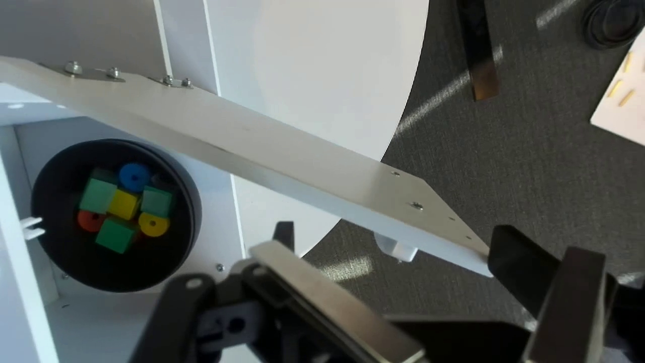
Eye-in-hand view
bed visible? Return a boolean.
false

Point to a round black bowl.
column 121, row 274

